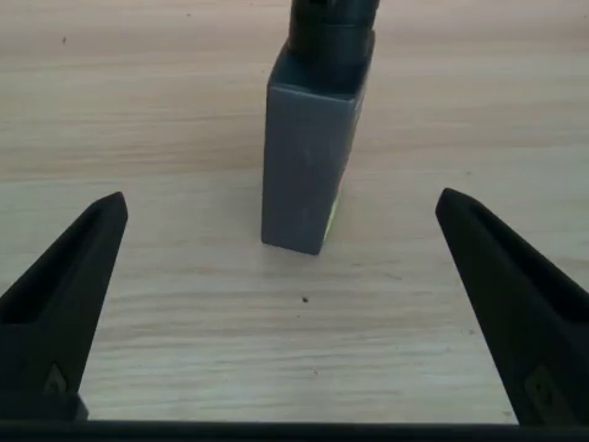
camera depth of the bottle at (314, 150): 0.164 meters
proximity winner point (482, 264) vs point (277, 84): point (482, 264)
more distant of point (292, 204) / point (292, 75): point (292, 204)
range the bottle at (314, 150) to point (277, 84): 0.032 meters
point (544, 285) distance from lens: 0.090 meters
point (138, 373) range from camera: 0.168 meters
